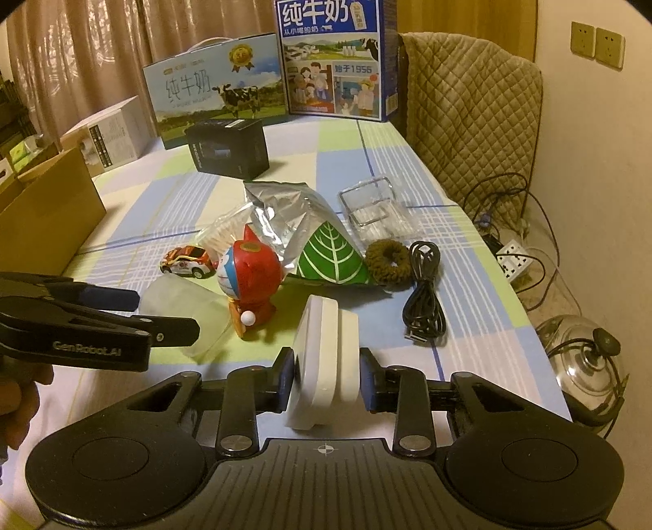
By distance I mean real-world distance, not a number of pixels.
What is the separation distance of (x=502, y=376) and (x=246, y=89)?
23.91 inches

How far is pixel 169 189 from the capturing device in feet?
1.346

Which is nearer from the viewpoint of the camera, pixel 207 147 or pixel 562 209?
pixel 207 147

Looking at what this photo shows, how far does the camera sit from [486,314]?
216 mm

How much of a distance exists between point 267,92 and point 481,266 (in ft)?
1.666

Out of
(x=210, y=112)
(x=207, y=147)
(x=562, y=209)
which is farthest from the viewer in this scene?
(x=562, y=209)

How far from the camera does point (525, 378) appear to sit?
0.174m

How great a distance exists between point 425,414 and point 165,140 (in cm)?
67.1

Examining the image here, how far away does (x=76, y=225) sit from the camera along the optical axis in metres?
0.321

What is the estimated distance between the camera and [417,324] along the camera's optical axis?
0.652ft

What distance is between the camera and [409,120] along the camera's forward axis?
596 mm

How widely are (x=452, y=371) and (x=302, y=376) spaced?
11.8cm

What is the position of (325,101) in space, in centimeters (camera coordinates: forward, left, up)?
(54.1, 0.2, 36.5)

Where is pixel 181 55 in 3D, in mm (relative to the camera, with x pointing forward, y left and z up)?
(406, 275, 428)

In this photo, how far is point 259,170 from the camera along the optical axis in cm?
39.9

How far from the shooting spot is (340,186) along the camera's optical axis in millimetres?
365

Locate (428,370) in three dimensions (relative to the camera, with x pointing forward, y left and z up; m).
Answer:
(0.190, -0.068, -0.060)

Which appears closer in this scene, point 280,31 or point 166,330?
point 166,330

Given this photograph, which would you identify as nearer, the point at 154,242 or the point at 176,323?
the point at 176,323

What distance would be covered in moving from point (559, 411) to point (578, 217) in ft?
2.111

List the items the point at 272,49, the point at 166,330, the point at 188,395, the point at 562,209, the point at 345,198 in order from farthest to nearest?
the point at 562,209 → the point at 272,49 → the point at 345,198 → the point at 166,330 → the point at 188,395

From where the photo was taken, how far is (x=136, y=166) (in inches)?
20.08

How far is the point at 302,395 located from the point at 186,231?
0.282 m
